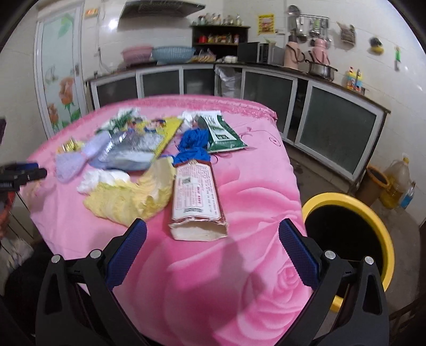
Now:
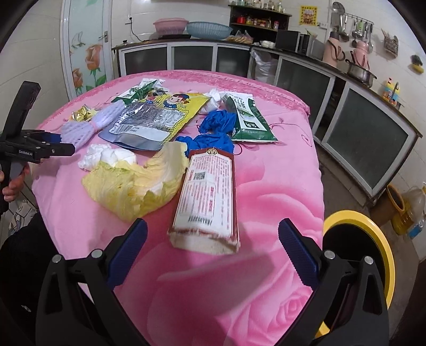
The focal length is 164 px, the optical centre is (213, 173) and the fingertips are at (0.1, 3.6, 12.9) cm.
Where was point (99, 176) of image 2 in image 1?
[101, 195]
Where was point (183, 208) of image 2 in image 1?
[178, 204]
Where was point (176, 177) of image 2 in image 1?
[168, 183]
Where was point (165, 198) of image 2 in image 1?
[162, 203]
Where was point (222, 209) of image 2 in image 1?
[209, 201]
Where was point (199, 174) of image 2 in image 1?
[185, 180]
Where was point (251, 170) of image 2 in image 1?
[228, 173]
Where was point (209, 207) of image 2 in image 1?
[198, 200]
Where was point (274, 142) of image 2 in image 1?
[245, 148]
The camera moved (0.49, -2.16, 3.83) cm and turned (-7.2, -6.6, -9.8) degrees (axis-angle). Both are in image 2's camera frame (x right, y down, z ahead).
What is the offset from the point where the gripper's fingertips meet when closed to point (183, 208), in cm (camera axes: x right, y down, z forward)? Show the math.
Same point in image 1: (178, 204)
Lens distortion: small
Corrected for the turn = (178, 204) rotated by (7.2, 6.6, 9.8) degrees = (195, 178)
Parallax in y = 178 − 208 = -30 px
Pixels from centre = 178 − 173 = 5 px
Depth = (focal length × move down − pixels from centre × move ahead) ÷ parallax = (164 × (-2.16) − 5 × 3.83) ÷ (-30) = (-354.24 − 19.15) ÷ (-30) = -373.39 ÷ (-30) = 12.4 cm
Right of the camera = (x − centre x) × depth ÷ focal length = (183 − 213) × 12.4 ÷ 164 = -2.3 cm
Down from the camera = (y − centre y) × depth ÷ focal length = (208 − 173) × 12.4 ÷ 164 = 2.6 cm
From the fingertips = (right, down, depth) − fingertips = (-2.3, 2.6, 12.4) − (0.1, 3.6, 12.9) = (-2.4, -1.0, -0.5) cm
Between the fingers? maybe
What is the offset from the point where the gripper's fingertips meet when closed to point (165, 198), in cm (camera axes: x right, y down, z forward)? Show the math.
Same point in image 1: (162, 203)
Lens distortion: small
Corrected for the turn = (162, 203) rotated by (7.2, 6.6, 9.8) degrees = (180, 174)
Parallax in y = 174 − 198 = -24 px
Pixels from centre = 174 − 173 = 1 px
Depth = (focal length × move down − pixels from centre × move ahead) ÷ parallax = (164 × (-2.16) − 1 × 3.83) ÷ (-24) = (-354.24 − 3.83) ÷ (-24) = -358.07 ÷ (-24) = 14.9 cm
Right of the camera ≈ -4.5 cm
Down from the camera ≈ 2.4 cm
From the fingertips = (right, down, depth) − fingertips = (-4.5, 2.4, 14.9) − (0.1, 3.6, 12.9) = (-4.6, -1.2, 2.0) cm
Between the fingers? no
